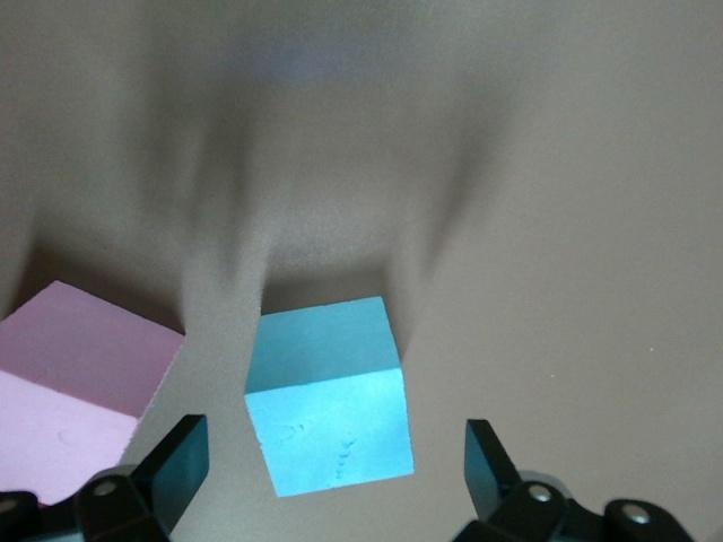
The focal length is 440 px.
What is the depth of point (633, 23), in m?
0.175
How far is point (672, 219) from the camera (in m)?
0.214
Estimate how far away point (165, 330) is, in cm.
21.2
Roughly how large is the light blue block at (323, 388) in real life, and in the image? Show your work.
Real size ≈ 8.0 cm
Opposite edges: (310, 308), (341, 486)
Size in pixels = √((341 − 310)² + (486 − 308)²) = 181 px
